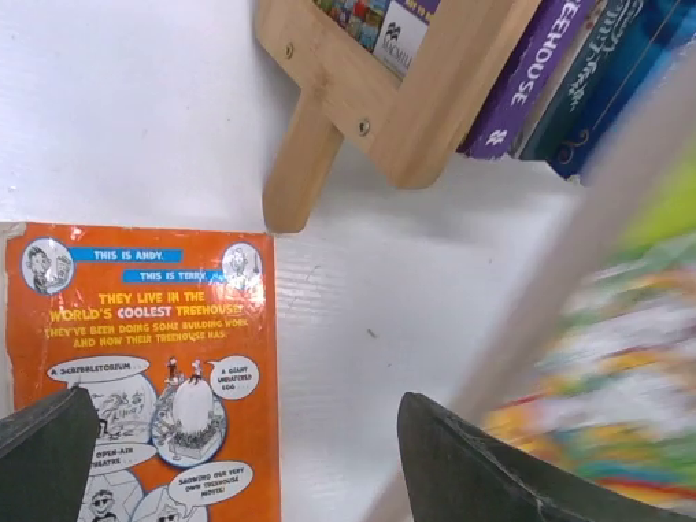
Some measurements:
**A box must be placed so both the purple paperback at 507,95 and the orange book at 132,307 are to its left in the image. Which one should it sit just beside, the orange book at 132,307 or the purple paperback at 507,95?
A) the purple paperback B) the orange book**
A) the purple paperback

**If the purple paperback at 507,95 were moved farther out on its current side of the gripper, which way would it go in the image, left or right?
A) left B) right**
B) right

